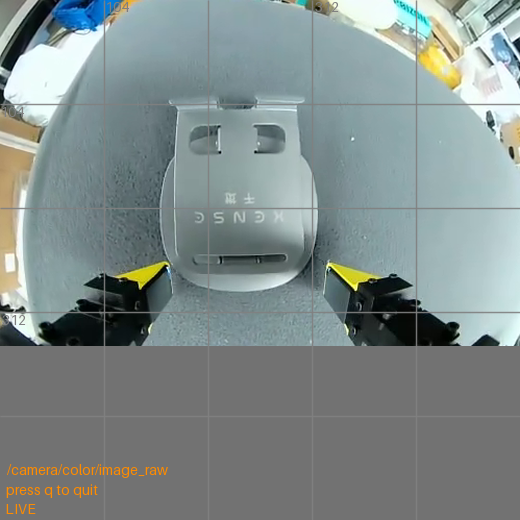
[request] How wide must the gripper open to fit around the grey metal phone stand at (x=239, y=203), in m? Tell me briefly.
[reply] About 0.083 m.
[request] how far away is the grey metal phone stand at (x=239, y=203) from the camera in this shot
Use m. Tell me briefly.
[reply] Somewhere near 0.096 m.
